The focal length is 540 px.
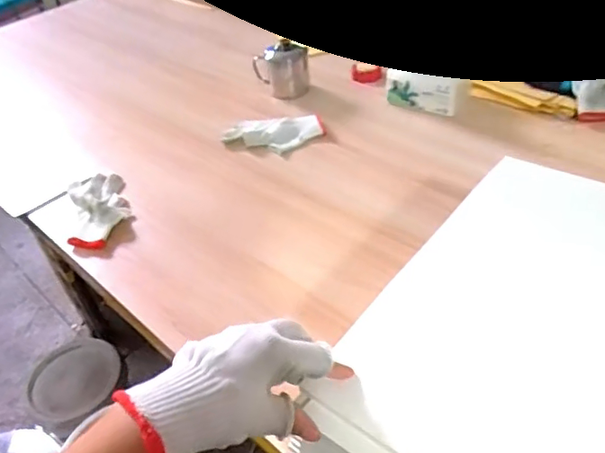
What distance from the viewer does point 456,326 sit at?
1.520 feet

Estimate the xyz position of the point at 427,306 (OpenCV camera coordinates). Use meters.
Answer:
(0.110, 0.071, 0.472)

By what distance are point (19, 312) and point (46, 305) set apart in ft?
0.304

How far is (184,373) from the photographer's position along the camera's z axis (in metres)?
0.347

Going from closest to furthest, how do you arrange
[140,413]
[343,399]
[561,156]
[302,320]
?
[140,413], [343,399], [302,320], [561,156]

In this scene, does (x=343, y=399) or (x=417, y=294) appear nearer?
(x=343, y=399)

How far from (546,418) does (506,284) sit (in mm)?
126

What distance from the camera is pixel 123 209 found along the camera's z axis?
35.30 inches

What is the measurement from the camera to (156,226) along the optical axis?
87.9cm

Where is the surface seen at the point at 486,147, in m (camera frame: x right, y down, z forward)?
(0.326, -0.140, 0.951)

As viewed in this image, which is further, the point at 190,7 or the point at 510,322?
the point at 190,7

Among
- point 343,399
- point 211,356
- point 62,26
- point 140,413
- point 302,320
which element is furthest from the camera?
point 62,26

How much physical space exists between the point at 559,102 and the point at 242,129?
1.953 feet

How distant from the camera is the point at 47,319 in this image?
1819 mm

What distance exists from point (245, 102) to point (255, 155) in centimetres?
20.4

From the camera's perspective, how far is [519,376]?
0.433 m

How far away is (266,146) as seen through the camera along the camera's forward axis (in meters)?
1.011

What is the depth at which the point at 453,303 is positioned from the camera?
1.558 ft

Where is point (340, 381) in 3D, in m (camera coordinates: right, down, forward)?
(0.030, 0.121, 0.418)

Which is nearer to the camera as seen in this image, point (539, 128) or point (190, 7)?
point (539, 128)

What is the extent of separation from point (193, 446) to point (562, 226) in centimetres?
40.1

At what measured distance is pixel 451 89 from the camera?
1.006 meters

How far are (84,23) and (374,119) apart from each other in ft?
3.197
